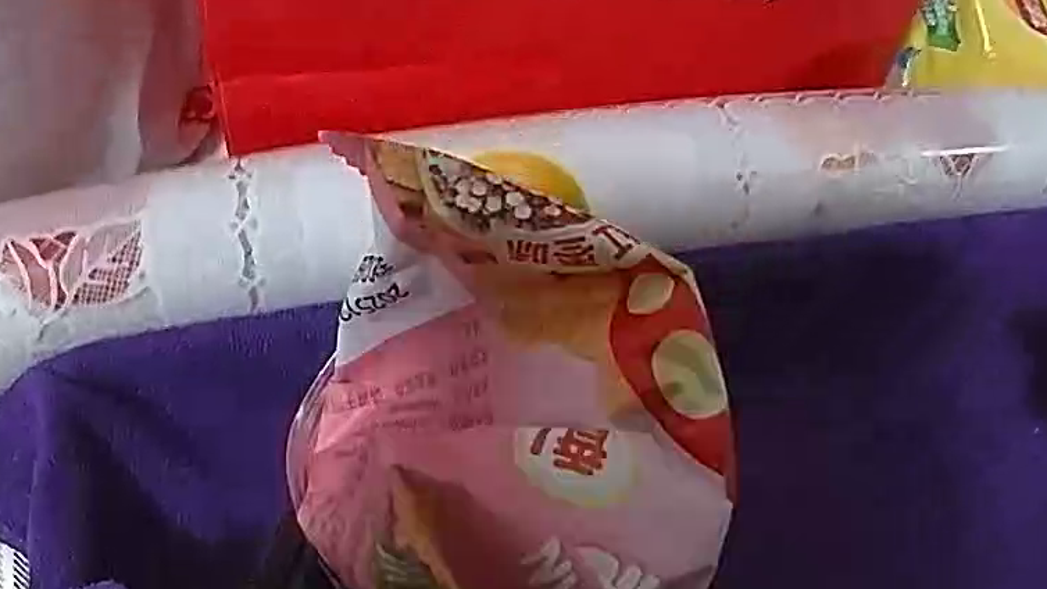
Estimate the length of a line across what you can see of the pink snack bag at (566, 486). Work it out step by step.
Actual size ≈ 4.7 cm
Edge pixels: (287, 453), (730, 506)
Size in the image = √((730 - 287)² + (506 - 453)²) = 446 px
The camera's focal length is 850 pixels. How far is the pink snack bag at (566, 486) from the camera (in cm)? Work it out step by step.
Depth = focal length × actual size / size in the image = 850 × 4.7 / 446 = 9.0 cm
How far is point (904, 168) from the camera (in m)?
0.220
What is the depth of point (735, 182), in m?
0.208
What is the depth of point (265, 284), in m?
0.189
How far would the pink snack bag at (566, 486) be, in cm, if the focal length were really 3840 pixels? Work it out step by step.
Depth = focal length × actual size / size in the image = 3840 × 4.7 / 446 = 40.5 cm
